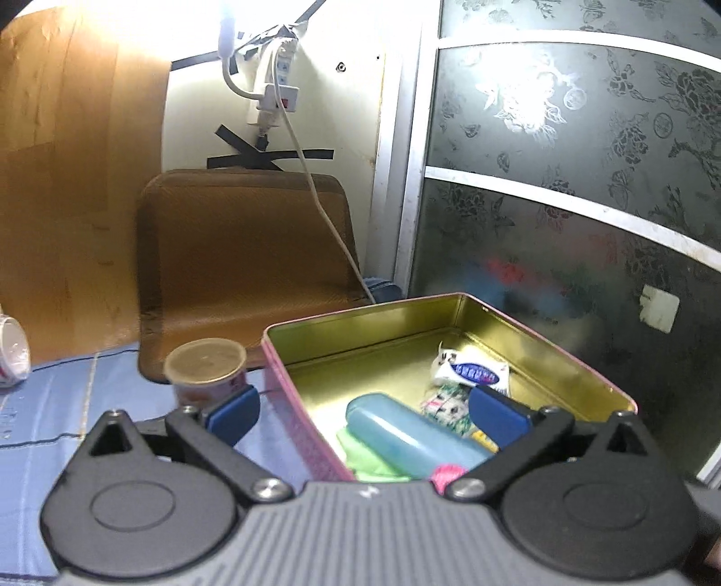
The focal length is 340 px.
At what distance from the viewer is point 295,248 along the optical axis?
1.748 feet

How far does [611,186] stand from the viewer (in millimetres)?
351

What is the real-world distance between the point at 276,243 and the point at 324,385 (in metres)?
0.26

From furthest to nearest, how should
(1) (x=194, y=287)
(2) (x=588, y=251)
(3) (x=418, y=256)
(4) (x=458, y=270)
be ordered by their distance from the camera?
(3) (x=418, y=256)
(4) (x=458, y=270)
(1) (x=194, y=287)
(2) (x=588, y=251)

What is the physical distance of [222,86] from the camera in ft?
1.30

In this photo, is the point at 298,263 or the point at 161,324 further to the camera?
the point at 298,263

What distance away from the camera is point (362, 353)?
415mm

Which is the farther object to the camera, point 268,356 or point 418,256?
point 418,256

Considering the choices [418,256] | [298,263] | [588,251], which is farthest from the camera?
[418,256]

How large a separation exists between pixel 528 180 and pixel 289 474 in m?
0.51

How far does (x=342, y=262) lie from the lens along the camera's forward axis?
22.96 inches

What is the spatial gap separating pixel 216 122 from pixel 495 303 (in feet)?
1.81

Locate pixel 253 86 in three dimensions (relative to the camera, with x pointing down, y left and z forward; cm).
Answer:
(-34.5, 18.0, 41.9)

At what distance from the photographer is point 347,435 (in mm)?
289

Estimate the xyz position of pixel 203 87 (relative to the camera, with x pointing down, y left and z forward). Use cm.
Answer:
(-33.1, 24.9, 38.1)

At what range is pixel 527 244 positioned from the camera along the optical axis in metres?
0.48

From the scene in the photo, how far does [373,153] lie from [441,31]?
30.8cm

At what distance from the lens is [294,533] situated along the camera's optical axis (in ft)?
0.15

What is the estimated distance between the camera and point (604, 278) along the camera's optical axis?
1.279 ft

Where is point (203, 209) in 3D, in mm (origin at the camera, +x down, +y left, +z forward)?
(-143, 244, 438)

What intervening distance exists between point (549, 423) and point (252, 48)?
0.56 meters

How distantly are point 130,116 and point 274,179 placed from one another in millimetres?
262

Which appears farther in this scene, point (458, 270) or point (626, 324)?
point (458, 270)
